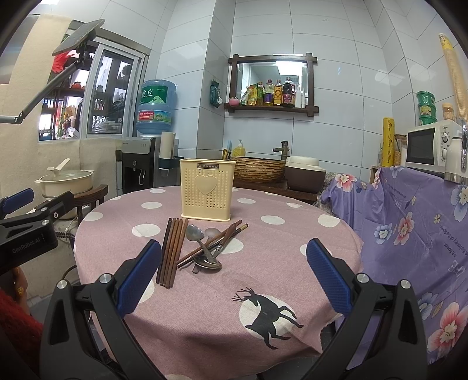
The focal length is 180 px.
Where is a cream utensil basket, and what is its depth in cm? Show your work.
Position in the image: (205, 180)
Edge pixels: (181, 187), (231, 191)
Span in pixels = sqrt((231 - 181)^2 + (191 - 187)^2) = 50 px
Real span ≈ 13.1 cm
Depth = focal length * real span / span in pixels = 180 * 13.1 / 50 = 47.2 cm
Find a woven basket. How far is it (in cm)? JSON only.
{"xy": [263, 170], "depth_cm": 104.6}
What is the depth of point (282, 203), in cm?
68.8
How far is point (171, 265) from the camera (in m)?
0.259
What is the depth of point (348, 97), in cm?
109.3
